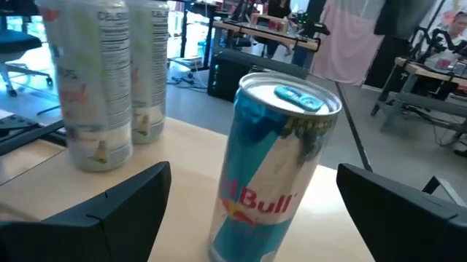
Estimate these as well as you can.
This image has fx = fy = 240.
### From the tips of the fingers, how far is it to the blue-and-silver canned beverage at (287, 109) in inches? Digits only.
1.2

### Is moving up or moving down in the wrist cam view what aims the gripper at the white can at (93, 62)?
up

### How far forward of the tool tip is the white can at (93, 62), along the tool axis in inches? Digits only.
3.3

### How far laterally do the gripper fingers have to travel to be aligned with the white can at (93, 62) in inches? Digits only. Positive means right.
-4.7

